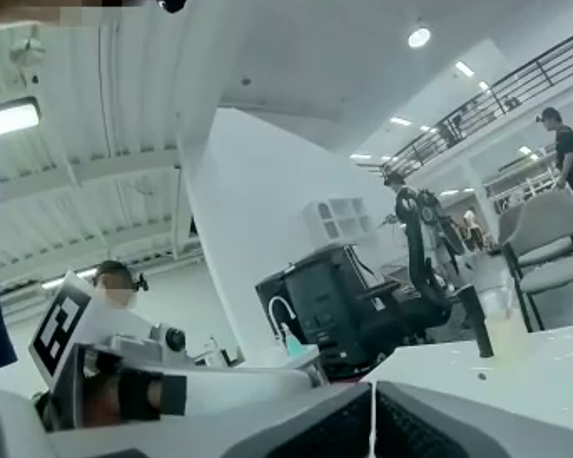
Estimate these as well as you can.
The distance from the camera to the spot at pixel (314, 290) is 183 cm.
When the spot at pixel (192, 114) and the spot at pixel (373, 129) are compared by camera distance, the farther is the spot at pixel (373, 129).
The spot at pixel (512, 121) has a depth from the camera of 362 cm.
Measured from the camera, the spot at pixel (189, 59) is 162 cm away.
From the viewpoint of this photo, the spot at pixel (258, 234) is 269 cm away.
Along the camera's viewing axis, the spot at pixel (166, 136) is 237 cm out.
